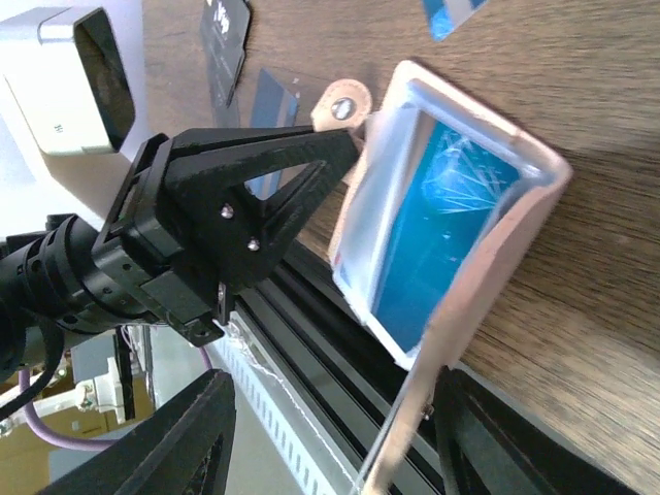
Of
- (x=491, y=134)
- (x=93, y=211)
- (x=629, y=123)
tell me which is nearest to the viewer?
(x=629, y=123)

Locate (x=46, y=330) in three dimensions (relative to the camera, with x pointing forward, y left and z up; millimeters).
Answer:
(176, 124, -37)

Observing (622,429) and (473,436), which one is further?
(622,429)

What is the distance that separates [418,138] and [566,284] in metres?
0.067

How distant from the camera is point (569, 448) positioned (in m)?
0.122

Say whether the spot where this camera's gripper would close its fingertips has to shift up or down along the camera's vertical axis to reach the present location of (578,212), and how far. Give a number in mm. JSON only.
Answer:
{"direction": "up", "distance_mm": 44}

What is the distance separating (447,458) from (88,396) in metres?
1.433

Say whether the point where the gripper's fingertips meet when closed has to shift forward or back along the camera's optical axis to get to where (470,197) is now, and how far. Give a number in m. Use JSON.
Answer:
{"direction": "forward", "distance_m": 0.034}

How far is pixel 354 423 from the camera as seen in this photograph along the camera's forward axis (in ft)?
0.709

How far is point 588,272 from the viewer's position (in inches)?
4.42

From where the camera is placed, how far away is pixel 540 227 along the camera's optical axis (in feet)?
0.399

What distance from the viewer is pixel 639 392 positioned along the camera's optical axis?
10.5 centimetres

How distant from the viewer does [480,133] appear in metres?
0.127

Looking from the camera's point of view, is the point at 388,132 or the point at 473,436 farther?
the point at 388,132

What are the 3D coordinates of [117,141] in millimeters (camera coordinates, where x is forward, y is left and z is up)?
(145, 77, 38)

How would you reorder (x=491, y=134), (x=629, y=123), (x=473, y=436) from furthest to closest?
(x=491, y=134) → (x=629, y=123) → (x=473, y=436)

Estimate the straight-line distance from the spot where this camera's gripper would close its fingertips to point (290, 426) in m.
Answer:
0.209

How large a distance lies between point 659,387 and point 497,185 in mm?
67

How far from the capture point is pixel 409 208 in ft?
0.490

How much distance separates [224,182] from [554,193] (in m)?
0.117

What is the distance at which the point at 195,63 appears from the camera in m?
0.368

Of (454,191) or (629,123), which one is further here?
(454,191)

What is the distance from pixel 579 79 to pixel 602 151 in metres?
0.021

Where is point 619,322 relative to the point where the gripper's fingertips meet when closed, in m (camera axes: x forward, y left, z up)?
(0.012, -0.077, 0.014)

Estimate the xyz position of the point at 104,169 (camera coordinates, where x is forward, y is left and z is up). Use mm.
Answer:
(170, 95, 33)

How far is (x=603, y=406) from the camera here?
4.44 inches

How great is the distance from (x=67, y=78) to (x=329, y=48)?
11.9 cm
